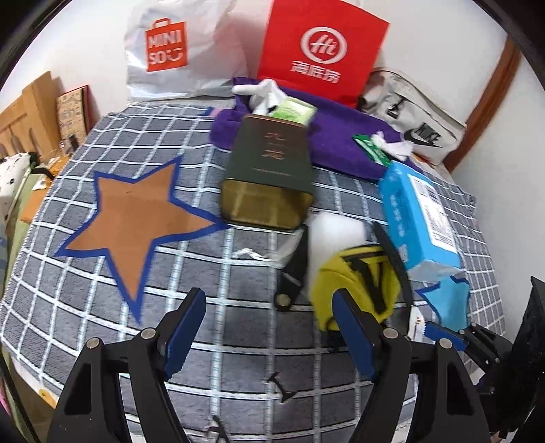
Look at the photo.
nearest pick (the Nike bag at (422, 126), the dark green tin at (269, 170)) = dark green tin
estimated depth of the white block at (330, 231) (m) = 0.179
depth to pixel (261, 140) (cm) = 19.1
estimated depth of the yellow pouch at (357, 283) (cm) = 14.4
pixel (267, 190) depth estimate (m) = 0.167
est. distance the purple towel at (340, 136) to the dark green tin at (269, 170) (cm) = 26.0
